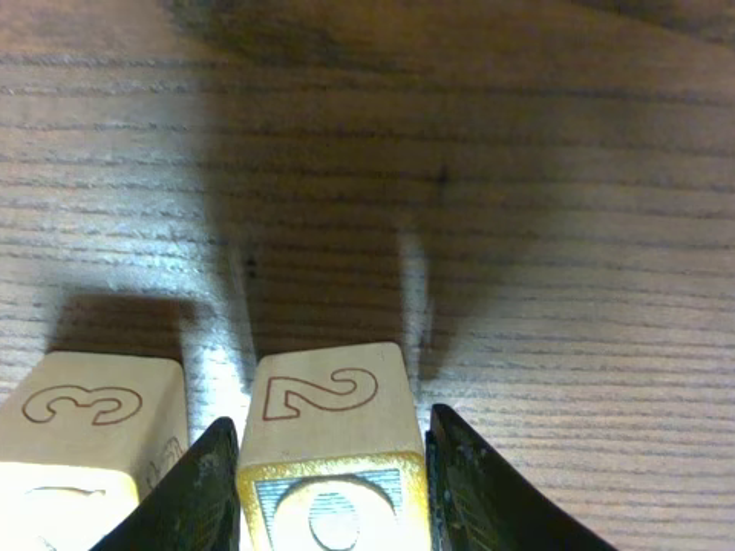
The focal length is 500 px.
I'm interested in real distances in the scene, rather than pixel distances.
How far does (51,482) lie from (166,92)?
66mm

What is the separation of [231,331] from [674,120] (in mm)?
88

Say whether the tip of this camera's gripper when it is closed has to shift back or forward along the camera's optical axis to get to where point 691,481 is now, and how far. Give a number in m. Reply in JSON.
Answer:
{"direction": "forward", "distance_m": 0.029}

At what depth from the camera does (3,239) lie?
0.087 meters

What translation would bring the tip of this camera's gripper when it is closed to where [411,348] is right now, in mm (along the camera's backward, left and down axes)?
(-9, -18, -20)

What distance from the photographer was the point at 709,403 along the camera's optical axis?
114 mm

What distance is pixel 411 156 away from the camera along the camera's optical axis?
8.7 centimetres

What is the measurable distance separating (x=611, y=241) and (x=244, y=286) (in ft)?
0.229

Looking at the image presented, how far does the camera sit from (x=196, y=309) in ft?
0.314

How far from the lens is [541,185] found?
9.1 centimetres

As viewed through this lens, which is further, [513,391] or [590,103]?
[513,391]

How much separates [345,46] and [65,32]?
0.045 meters

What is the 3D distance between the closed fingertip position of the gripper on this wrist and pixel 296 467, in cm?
1.9

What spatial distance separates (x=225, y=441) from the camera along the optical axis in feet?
0.264

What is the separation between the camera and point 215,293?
0.311ft

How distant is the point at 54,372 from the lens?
9.2cm

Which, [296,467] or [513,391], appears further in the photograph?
[513,391]

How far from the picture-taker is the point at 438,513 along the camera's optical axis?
3.23 inches

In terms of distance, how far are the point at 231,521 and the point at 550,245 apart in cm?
7.3

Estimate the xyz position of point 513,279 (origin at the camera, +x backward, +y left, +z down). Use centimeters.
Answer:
(-9.8, -2.8, 0.1)

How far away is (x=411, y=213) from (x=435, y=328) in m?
0.025

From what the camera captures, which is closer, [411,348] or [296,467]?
[296,467]

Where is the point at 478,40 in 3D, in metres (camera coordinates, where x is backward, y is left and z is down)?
(-0.081, -0.017, -0.038)

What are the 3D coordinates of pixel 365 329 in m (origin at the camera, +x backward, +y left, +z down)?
(-0.101, 0.001, 0.011)

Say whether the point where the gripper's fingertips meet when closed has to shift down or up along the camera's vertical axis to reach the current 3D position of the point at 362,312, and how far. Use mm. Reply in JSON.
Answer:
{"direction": "up", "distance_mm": 27}
